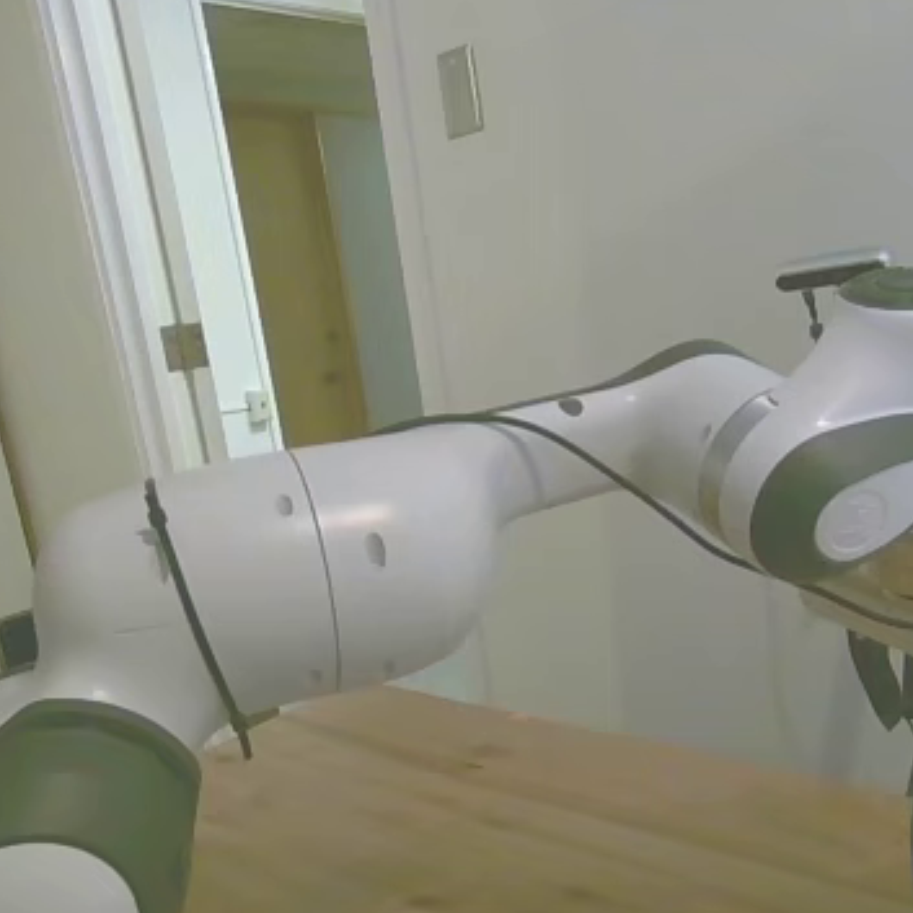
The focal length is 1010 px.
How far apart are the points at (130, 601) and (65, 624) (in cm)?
2.6
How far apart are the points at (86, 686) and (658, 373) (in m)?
0.352
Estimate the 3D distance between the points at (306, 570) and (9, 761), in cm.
12.3
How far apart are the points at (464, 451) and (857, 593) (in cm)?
32.2
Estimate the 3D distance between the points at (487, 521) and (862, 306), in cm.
22.2
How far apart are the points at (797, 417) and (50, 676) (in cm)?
35.2
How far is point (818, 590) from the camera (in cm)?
68.6
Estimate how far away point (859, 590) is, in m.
0.653
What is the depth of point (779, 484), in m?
0.485
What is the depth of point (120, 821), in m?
0.345
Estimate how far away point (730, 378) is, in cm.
54.7
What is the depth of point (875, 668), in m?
0.698
